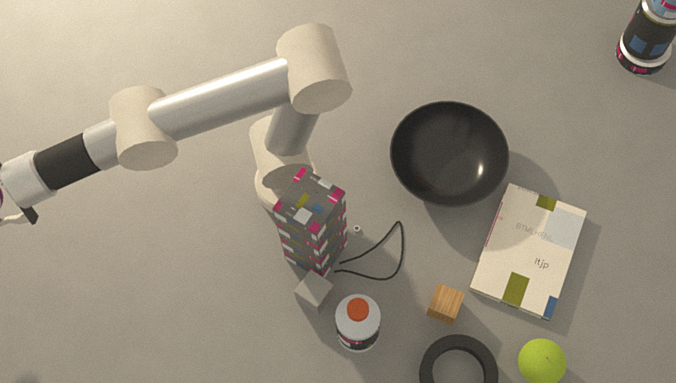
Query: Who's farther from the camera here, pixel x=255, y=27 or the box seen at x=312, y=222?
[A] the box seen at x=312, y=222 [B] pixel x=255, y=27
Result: B
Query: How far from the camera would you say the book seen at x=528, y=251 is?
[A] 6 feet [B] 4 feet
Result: B
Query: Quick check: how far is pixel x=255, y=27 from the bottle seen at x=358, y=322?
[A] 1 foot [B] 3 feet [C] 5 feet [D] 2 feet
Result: D
